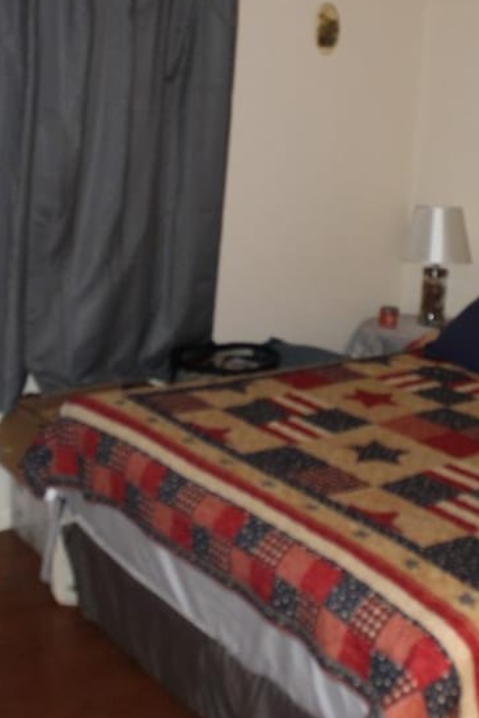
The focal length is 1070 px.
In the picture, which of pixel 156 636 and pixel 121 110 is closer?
pixel 156 636

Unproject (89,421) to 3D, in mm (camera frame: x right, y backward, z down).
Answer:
(-418, -3005, 174)

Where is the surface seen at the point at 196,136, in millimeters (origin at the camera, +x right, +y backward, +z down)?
(-151, -3781, -790)

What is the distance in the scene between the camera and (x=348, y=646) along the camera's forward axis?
2107 mm

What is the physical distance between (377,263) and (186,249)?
3.42 feet

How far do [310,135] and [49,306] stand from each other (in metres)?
1.28

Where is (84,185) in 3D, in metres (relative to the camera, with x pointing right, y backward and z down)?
(-0.52, -3.57, -0.58)

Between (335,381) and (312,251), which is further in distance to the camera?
(312,251)

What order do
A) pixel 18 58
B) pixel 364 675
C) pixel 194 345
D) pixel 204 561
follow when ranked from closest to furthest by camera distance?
pixel 364 675 < pixel 204 561 < pixel 18 58 < pixel 194 345

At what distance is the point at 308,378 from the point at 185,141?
37.9 inches

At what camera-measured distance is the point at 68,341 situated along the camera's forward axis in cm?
365

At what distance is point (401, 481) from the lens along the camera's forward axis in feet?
8.86

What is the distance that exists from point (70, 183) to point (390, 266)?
165cm

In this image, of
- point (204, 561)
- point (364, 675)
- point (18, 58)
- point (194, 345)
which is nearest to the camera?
point (364, 675)

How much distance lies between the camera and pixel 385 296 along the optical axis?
4.65 metres

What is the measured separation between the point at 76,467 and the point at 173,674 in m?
0.63

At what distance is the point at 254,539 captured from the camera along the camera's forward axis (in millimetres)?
2409

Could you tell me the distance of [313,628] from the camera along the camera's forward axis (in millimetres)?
2203

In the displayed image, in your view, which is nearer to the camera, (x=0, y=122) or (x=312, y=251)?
(x=0, y=122)

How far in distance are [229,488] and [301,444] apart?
392mm

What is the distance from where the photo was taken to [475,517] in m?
2.50

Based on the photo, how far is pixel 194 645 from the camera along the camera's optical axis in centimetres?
266

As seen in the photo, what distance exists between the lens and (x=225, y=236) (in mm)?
4034
